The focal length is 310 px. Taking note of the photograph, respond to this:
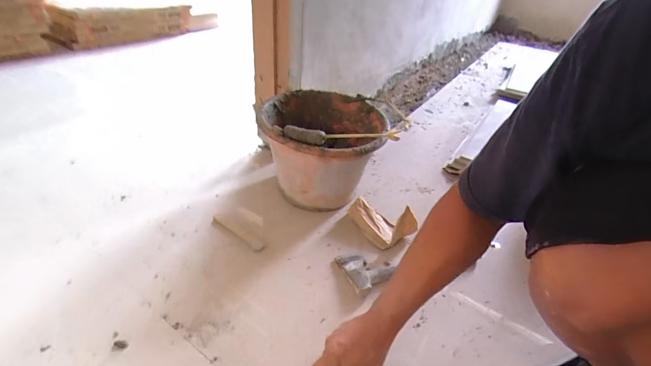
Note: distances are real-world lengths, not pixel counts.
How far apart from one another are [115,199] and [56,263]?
17.8 cm

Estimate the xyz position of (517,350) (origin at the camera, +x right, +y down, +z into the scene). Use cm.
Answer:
(30.2, 26.4, 49.3)

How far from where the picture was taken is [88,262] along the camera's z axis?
55.8cm

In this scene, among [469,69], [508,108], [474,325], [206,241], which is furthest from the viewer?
[469,69]

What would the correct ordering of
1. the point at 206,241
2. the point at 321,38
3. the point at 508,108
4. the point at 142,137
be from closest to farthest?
the point at 206,241, the point at 321,38, the point at 142,137, the point at 508,108

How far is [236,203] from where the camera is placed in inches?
27.47

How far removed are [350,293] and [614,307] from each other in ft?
1.287

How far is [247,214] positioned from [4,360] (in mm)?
402

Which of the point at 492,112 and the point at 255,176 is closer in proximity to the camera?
the point at 255,176

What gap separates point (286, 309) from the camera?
518 millimetres

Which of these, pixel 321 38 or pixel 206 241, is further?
pixel 321 38

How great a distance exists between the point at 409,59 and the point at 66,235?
1.310 m

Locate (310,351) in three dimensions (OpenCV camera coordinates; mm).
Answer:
(-23, 254, 473)

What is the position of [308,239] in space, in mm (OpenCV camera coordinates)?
(-35, 116, 647)

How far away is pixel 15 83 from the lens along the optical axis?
1.429m

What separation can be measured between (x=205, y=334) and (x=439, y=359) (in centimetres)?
35.5

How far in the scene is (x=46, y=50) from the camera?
4.704ft

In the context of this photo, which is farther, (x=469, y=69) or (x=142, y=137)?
(x=469, y=69)

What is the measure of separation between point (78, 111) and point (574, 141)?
2.107 meters

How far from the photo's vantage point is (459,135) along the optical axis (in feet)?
3.568

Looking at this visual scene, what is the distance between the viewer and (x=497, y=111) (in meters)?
1.191

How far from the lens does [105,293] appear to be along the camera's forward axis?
1.692ft

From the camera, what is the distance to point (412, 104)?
1.316 m
